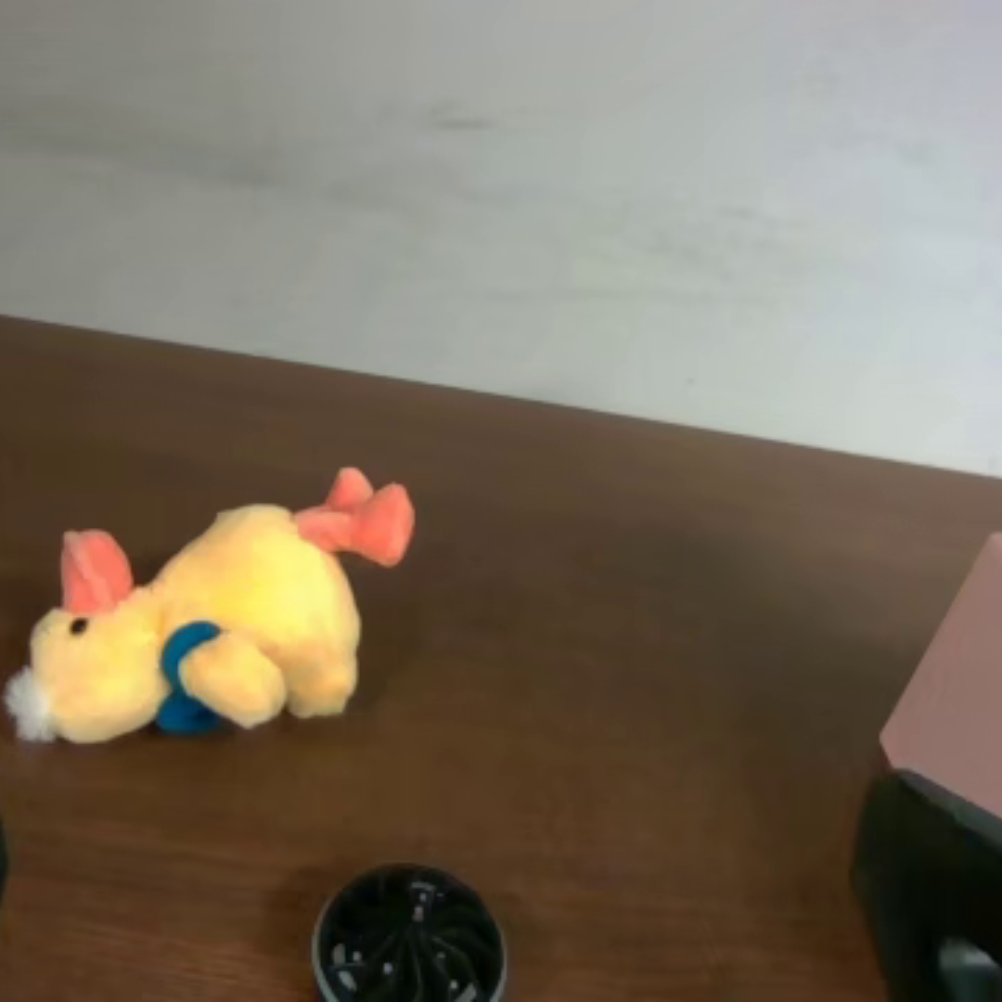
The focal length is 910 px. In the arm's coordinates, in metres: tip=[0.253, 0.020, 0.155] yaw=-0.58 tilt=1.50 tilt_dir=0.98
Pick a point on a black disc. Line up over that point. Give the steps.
Black disc: pixel (410, 944)
Where the gripper would land: below the image
Gap right in the image ≈ 0.014 m
Gap up in the image ≈ 0.081 m
Image right, in the arm's axes = (cos(yaw), sin(yaw)) = (cos(-0.58), sin(-0.58)) = (0.836, -0.548)
Image up, in the arm's axes = (-sin(yaw), cos(yaw)) = (0.548, 0.836)
Move = gap right × image right + gap up × image up = 0.014 × (0.836, -0.548) + 0.081 × (0.548, 0.836) = (0.056, 0.060) m
Target = tip + move = (0.253, 0.020) + (0.056, 0.060) = (0.309, 0.080) m
Distance to move = √(0.056² + 0.060²) = 0.082 m
Lined up before moving (within 0.02 m)? 0.082 ≥ 0.02, so no
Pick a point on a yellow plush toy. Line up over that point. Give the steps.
Yellow plush toy: pixel (187, 652)
Where the gripper would land: below the image
Gap right in the image ≈ -0.065 m
Gap up in the image ≈ 0.169 m
Image right, in the arm's axes = (cos(yaw), sin(yaw)) = (cos(-0.58), sin(-0.58)) = (0.836, -0.548)
Image up, in the arm's axes = (-sin(yaw), cos(yaw)) = (0.548, 0.836)
Move = gap right × image right + gap up × image up = -0.065 × (0.836, -0.548) + 0.169 × (0.548, 0.836) = (0.038, 0.177) m
Target = tip + move = (0.253, 0.020) + (0.038, 0.177) = (0.291, 0.197) m
Distance to move = √(0.038² + 0.177²) = 0.181 m
Lined up before moving (within 0.02 m)? 0.181 ≥ 0.02, so no
